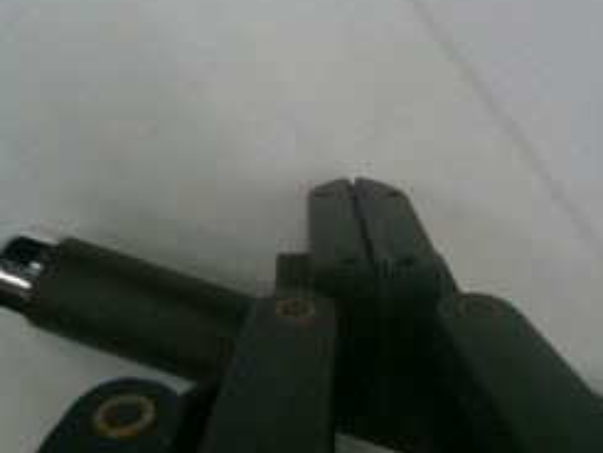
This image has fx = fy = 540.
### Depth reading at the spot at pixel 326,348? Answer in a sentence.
The depth of the spot at pixel 326,348 is 6.5 centimetres.

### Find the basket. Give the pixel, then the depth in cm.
I can't find the basket in this picture.

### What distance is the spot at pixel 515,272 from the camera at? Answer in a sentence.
The camera is separated from the spot at pixel 515,272 by 10.8 centimetres.

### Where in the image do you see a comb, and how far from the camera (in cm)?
I don't see any comb in this image.

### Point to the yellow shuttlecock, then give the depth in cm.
I can't spot any yellow shuttlecock.

